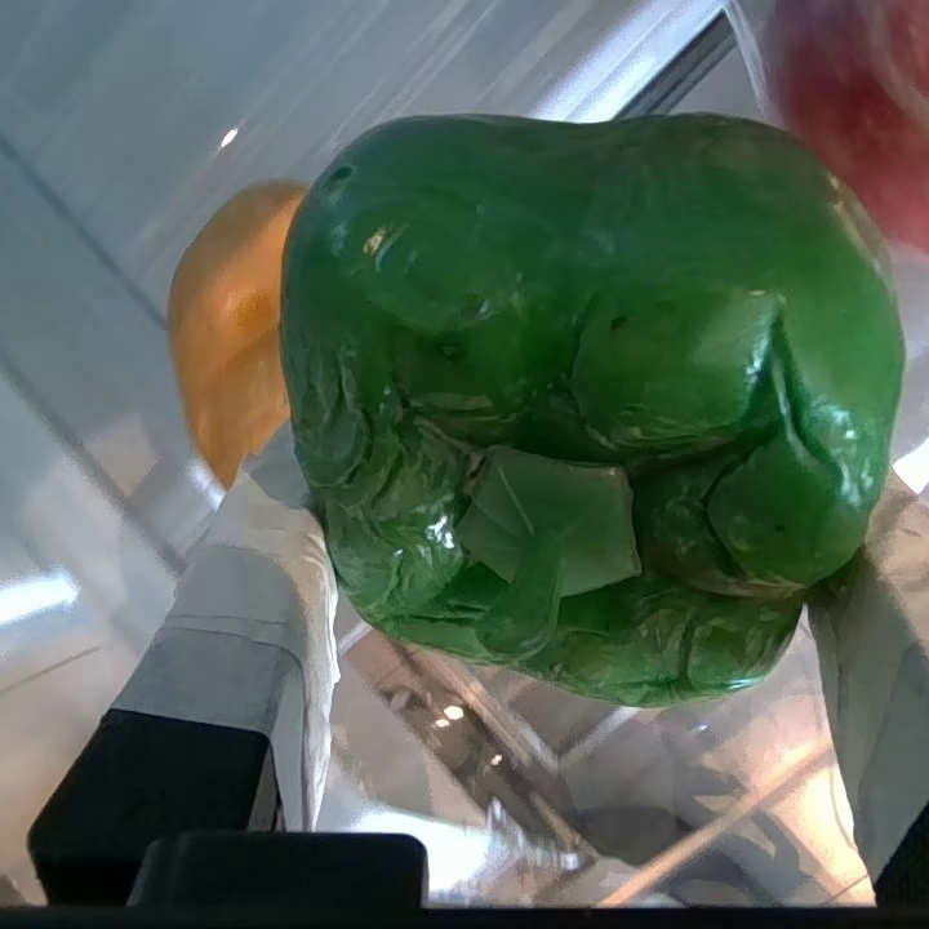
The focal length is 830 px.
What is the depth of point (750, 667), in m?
0.10
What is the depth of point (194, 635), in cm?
8.1
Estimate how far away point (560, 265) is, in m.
0.08
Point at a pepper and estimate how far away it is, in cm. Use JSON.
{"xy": [595, 333], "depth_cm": 8.2}
